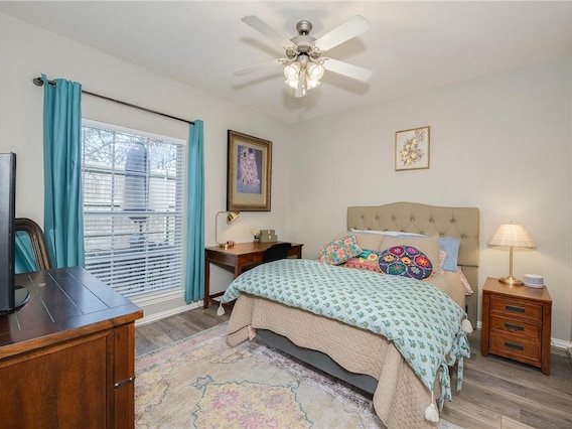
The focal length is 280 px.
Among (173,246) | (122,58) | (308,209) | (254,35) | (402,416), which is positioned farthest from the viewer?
(308,209)

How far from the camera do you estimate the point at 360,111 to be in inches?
151

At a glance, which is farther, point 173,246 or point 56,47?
point 173,246

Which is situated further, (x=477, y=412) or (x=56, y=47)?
(x=56, y=47)

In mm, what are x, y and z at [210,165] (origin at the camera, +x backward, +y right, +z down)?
(-3624, -955, -628)

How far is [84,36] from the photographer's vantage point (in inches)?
99.0

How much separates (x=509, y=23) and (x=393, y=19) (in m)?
0.91

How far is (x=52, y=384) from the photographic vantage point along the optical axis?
92cm

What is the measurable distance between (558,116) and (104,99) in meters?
4.28

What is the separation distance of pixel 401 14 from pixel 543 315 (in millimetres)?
2540

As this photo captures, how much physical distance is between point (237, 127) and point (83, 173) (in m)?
1.93

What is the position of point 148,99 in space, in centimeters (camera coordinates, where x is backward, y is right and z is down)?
(-306, -147, -124)

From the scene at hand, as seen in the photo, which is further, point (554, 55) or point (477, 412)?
point (554, 55)

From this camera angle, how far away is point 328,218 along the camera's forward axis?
419 centimetres

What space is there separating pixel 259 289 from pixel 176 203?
1725 mm

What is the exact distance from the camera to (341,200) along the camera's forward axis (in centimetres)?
403

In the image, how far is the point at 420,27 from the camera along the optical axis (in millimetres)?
2155

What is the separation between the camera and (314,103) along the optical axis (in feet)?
12.4

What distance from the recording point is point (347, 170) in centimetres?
396

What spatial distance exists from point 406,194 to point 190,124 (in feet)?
9.07

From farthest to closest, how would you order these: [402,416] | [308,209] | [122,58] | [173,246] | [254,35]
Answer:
[308,209] → [173,246] → [122,58] → [254,35] → [402,416]

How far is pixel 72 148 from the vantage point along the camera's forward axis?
247 centimetres

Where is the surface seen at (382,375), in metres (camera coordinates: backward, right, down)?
(-1.52, 0.54, 0.89)
